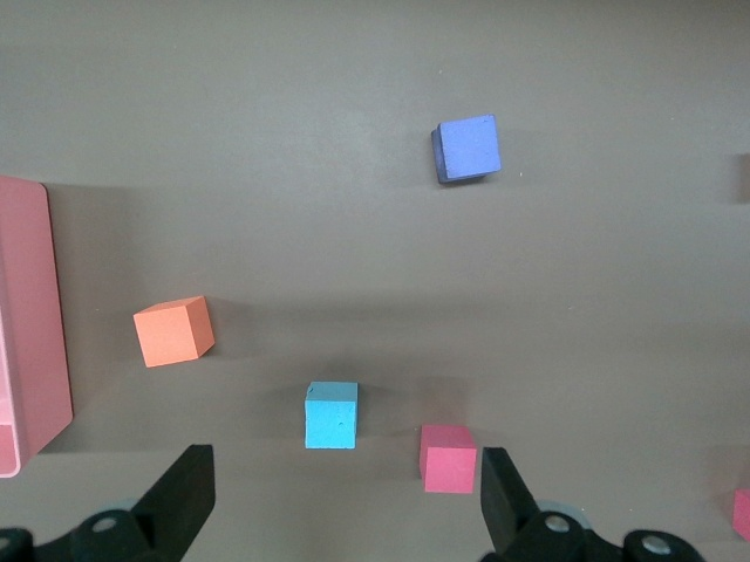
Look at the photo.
If the resting block @ [332, 401] and the blue block @ [464, 143] traded places in a tray, with the blue block @ [464, 143] moving to where the resting block @ [332, 401] is, which way in the image would the blue block @ [464, 143] move, left or right?
left
Which side of the photo, bottom or top, should a crop start from so that the blue block @ [464, 143] disappears before the resting block @ [332, 401]?
top
Rotate this picture by 180°. Which side is the resting block @ [332, 401] on relative to the blue block @ [464, 143], left or right?
right
